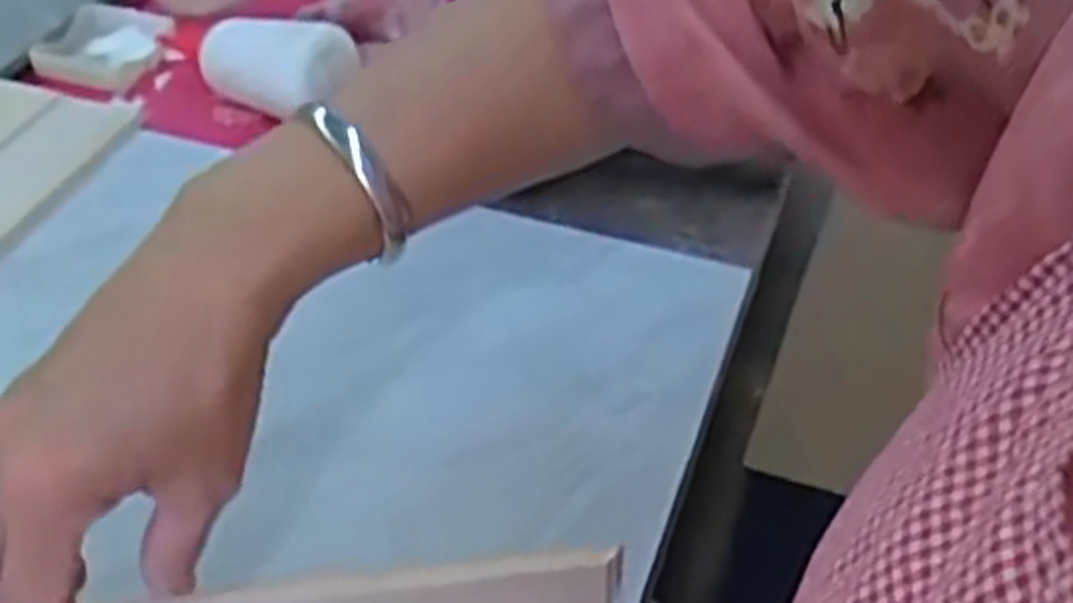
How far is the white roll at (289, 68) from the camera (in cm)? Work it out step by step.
Opposite edges: (198, 57), (358, 64)
Real size: about 10.3 cm
Size in pixels = sqrt((358 - 198)^2 + (64 - 57)^2) = 160 px
Focal length: about 1170 px
Distance from the camera = focal length * real size / size in pixels = 1170 * 10.3 / 160 = 75.3 cm
